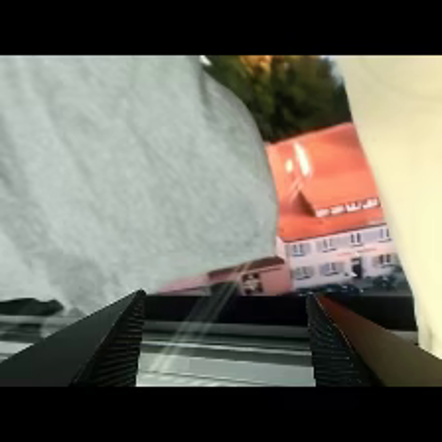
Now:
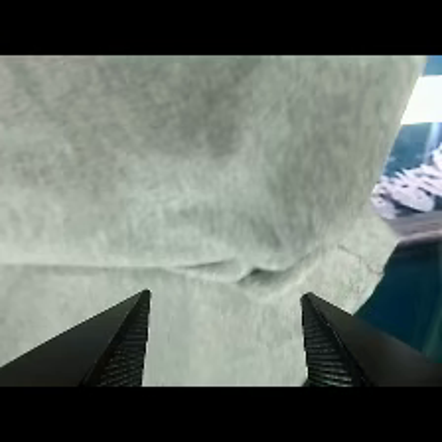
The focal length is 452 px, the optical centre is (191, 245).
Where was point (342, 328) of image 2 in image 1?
on the gripper
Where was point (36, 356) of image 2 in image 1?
on the gripper
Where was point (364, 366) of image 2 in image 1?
on the gripper
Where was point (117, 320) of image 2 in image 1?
on the gripper
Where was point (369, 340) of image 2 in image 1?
on the gripper
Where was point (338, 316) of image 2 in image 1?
on the gripper
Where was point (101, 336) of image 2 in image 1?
on the gripper
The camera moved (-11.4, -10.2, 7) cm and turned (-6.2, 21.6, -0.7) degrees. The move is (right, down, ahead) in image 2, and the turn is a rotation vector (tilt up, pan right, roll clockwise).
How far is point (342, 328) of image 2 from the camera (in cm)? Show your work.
Match in image 1: it moves with the camera, so can't triangulate
Depth by eye ≈ 14.0 cm
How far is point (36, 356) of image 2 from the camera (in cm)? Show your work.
Match in image 1: it moves with the camera, so can't triangulate
Depth by eye ≈ 11.8 cm
